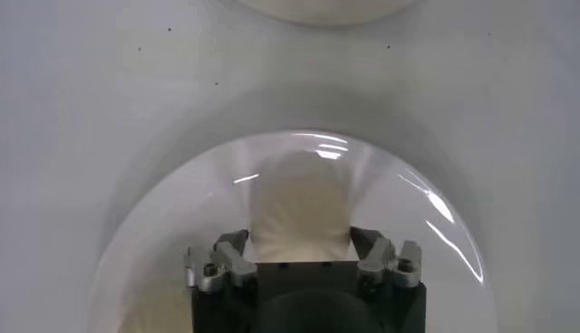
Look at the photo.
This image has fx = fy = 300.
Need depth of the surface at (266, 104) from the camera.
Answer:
25.6cm
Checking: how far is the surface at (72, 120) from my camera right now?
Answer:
24.4cm
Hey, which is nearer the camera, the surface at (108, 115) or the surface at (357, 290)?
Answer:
The surface at (357, 290)
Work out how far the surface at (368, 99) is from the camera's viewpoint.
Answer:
26.2cm
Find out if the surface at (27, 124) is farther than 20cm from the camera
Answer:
Yes
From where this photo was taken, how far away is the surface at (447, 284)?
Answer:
24.8cm
